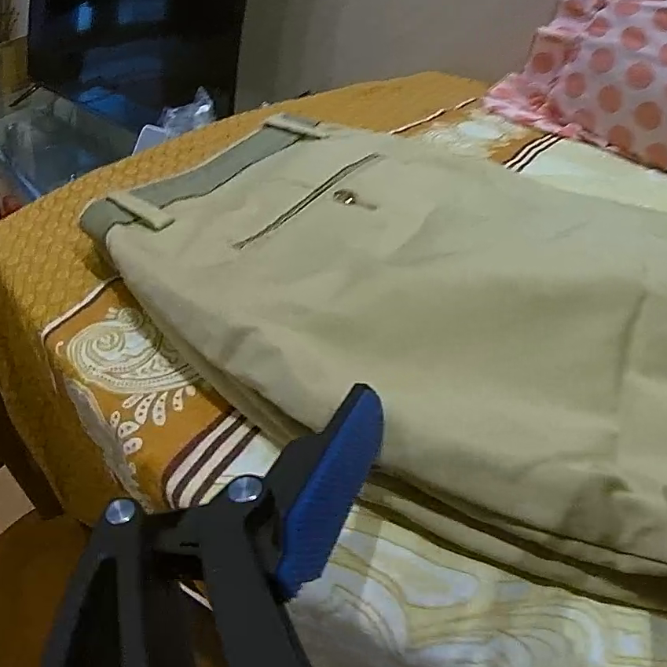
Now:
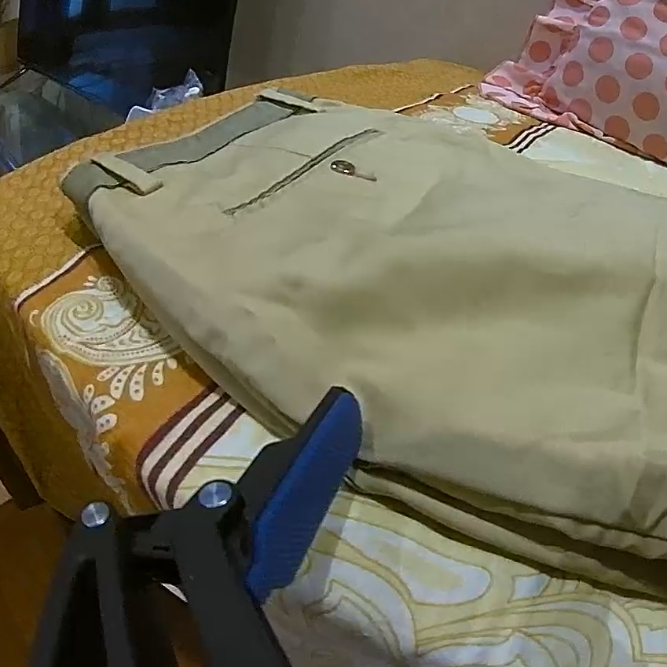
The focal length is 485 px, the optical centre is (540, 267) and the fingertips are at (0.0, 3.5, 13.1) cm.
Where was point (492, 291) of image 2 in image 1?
[486, 314]
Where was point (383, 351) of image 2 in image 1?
[385, 373]
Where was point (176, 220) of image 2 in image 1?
[189, 253]
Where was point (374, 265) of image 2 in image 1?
[374, 294]
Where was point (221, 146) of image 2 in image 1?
[229, 178]
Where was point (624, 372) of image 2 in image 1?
[610, 387]
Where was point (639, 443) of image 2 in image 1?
[618, 460]
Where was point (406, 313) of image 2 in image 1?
[405, 337]
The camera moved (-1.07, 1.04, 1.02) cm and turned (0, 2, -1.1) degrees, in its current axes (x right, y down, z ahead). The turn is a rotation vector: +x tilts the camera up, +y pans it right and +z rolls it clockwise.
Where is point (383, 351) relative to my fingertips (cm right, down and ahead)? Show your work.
Match in image 1: (385, 373)
Lens distortion: too large to triangulate
Depth ≈ 13.8 cm
Right of the camera ≈ -4.7 cm
Down from the camera ≈ 2.5 cm
Offset = (right, down, depth) - fingertips = (-4.7, 2.5, 13.8) - (0.0, 3.5, 13.1) = (-4.7, -1.0, 0.7) cm
Would the fingertips close on that exact spot? maybe
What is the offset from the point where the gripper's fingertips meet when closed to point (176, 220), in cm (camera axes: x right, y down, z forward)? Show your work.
Match in image 1: (189, 253)
Lens distortion: too large to triangulate
Depth ≈ 14.4 cm
Right of the camera ≈ -13.7 cm
Down from the camera ≈ -1.8 cm
Offset = (right, down, depth) - fingertips = (-13.7, -1.8, 14.4) - (0.0, 3.5, 13.1) = (-13.7, -5.3, 1.3) cm
Would the fingertips close on that exact spot? no
